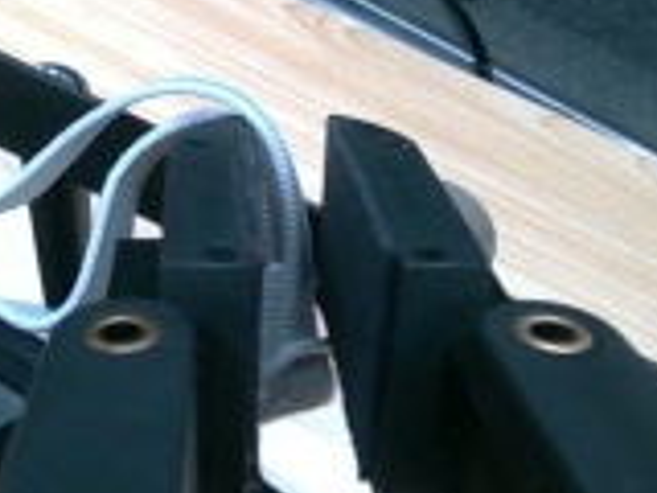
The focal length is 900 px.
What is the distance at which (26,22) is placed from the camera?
368mm

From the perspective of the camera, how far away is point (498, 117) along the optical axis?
1.280 ft

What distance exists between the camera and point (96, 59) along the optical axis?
365mm

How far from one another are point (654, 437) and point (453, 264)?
0.87 inches

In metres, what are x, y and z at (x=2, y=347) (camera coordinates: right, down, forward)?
(-0.108, 0.033, 0.287)

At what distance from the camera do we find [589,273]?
0.358 metres

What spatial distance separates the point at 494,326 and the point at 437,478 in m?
0.019

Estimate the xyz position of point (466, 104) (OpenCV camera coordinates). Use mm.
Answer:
(58, -62, 390)

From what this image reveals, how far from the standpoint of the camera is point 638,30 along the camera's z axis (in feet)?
4.624

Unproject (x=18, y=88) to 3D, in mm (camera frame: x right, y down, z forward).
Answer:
(-43, -22, 118)

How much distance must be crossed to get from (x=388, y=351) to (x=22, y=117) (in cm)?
6.9

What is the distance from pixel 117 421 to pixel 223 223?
26 millimetres

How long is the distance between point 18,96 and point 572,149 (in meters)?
0.306

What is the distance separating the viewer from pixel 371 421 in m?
0.085

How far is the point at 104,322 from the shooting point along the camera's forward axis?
0.072 meters

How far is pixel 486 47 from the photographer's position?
1.332 metres

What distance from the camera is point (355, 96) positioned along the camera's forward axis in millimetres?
382

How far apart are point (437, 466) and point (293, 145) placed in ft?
0.930
